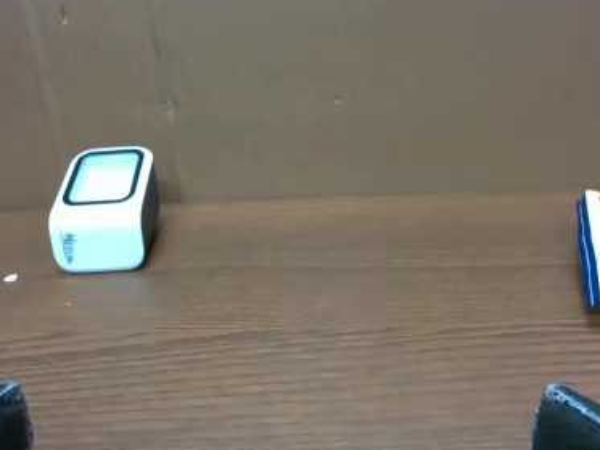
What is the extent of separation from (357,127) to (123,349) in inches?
14.10

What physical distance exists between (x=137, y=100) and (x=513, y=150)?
0.44m

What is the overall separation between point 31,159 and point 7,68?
0.11 m

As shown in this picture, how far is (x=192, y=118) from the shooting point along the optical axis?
606 mm

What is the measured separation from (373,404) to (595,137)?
44.8 centimetres

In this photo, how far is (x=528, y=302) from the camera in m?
0.42

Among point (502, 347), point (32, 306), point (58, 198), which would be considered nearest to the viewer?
point (502, 347)

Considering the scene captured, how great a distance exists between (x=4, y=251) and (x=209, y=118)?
0.27 metres

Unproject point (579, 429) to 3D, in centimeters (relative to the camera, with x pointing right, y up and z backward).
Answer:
(4.4, -3.2, -8.3)

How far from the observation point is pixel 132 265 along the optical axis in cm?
50.1

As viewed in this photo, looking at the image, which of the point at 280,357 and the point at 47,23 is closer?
the point at 280,357

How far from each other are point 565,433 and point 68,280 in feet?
1.60

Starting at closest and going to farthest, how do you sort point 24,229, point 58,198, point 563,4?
point 58,198, point 563,4, point 24,229

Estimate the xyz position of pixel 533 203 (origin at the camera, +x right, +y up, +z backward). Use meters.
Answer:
(0.260, 0.024, -0.592)

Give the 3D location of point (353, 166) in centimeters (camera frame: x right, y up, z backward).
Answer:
(6.3, 7.0, -62.6)

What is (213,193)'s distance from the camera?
0.65m

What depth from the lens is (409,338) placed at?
15.51 inches

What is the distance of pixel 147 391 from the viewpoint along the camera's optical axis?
1.163 ft

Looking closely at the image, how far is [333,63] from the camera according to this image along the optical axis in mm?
576

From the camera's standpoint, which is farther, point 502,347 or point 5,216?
point 5,216

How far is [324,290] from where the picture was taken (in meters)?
0.46

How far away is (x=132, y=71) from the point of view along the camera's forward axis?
1.920ft

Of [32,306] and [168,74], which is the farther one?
[168,74]
